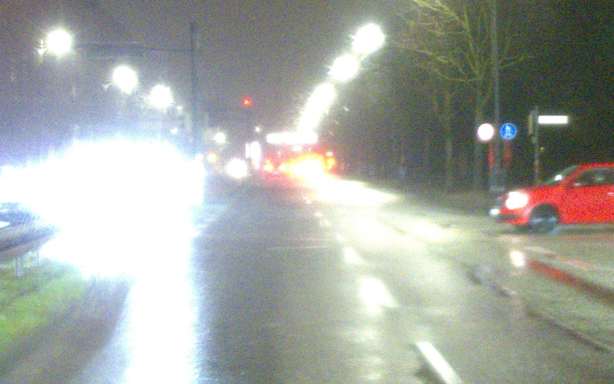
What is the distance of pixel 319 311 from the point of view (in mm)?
14072

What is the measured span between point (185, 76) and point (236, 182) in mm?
3693

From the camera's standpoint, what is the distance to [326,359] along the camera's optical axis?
10.8 m

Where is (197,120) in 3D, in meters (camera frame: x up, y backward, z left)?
(2.41, -45.35, 3.73)

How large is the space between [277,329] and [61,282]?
3050mm

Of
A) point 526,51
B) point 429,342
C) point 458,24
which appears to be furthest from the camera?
point 458,24

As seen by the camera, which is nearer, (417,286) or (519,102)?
(417,286)

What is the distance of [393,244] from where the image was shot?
23.8m

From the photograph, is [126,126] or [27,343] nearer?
[27,343]

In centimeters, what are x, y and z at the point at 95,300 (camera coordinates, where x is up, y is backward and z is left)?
(-114, -1407, 225)

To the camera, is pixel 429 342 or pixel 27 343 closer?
pixel 27 343

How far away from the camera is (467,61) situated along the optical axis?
57.0 meters

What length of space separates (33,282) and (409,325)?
4.24 metres

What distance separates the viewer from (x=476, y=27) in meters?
58.3

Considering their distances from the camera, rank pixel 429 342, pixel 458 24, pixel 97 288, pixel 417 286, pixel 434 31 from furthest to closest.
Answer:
pixel 458 24 > pixel 434 31 > pixel 417 286 > pixel 97 288 > pixel 429 342

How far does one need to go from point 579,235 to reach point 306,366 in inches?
701

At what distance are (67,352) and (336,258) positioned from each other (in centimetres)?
1070

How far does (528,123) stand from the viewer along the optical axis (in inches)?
2071

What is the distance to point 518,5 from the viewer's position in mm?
58400

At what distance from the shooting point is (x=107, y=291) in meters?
14.6

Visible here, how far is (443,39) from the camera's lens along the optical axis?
185 ft

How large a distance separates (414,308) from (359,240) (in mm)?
10810

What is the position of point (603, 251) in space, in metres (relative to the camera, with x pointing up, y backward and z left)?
(-1.00, -22.43, -5.00)
